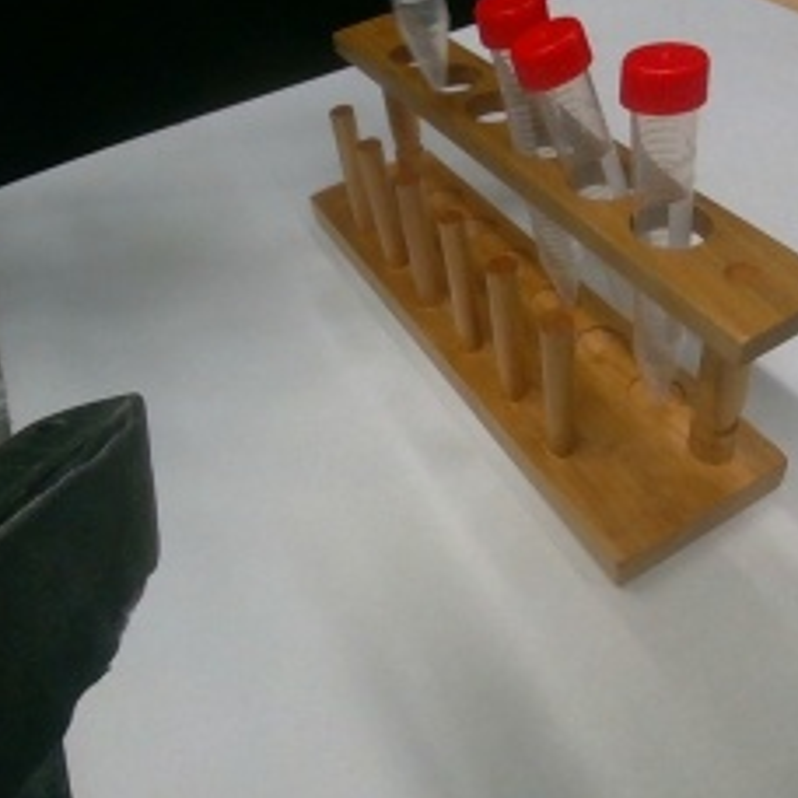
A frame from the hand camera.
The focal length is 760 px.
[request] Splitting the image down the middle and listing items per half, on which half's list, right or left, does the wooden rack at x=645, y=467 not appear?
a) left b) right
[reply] a) left
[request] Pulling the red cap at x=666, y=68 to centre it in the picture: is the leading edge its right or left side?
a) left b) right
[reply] a) left
